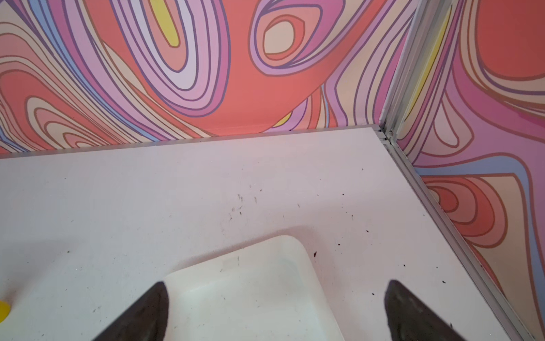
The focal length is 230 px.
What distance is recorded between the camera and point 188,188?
0.422 m

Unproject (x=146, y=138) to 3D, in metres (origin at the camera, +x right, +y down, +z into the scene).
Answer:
(-0.293, -0.070, 0.534)

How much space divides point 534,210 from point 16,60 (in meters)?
0.824

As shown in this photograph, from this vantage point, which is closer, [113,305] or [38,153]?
[113,305]

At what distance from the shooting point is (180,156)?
1.566ft

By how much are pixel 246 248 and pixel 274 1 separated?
0.375 m

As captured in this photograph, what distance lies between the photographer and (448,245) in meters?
0.335

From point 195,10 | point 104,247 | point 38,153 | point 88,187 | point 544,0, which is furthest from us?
point 38,153

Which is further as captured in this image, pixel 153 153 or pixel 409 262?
pixel 153 153

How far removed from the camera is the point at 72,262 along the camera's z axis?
0.336 m

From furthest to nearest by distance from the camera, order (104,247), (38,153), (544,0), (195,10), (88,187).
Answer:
1. (38,153)
2. (88,187)
3. (195,10)
4. (104,247)
5. (544,0)

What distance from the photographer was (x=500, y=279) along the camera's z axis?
0.336m

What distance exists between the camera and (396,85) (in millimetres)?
487

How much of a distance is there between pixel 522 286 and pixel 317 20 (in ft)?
1.570

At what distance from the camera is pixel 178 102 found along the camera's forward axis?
48.6 centimetres

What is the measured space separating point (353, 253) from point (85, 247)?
398 millimetres

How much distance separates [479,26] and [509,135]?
0.506ft

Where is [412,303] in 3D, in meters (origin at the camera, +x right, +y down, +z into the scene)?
(0.047, 0.041, 0.078)

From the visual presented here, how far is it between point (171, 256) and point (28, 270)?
0.200 m

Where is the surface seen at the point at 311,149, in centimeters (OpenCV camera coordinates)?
(8.0, -4.2, 47.9)

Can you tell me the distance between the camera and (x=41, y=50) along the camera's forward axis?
40.4 centimetres

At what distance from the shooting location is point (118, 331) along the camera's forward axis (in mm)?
69

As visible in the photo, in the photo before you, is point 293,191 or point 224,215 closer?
point 224,215
